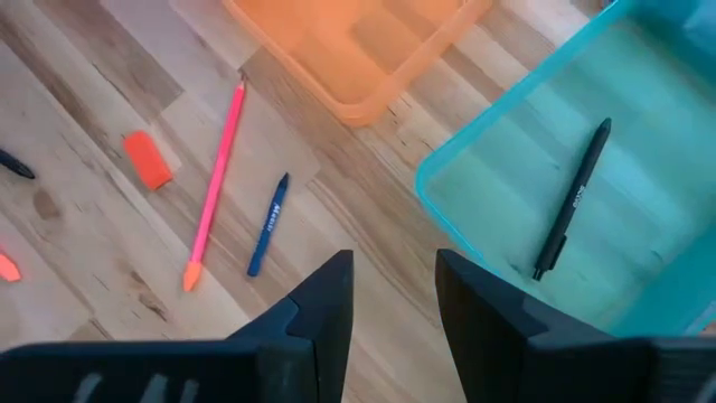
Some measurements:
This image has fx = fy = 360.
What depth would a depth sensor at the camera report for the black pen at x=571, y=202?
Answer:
28.7cm
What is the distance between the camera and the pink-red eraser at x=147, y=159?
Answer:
31.1cm
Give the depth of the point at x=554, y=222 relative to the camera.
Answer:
29.3cm
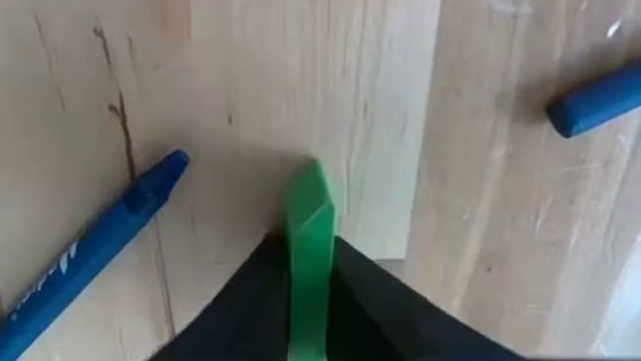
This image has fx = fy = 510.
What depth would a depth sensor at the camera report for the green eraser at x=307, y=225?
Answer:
8.6cm
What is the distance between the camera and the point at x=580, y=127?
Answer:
9.8cm
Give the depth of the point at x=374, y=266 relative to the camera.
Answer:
9.2cm
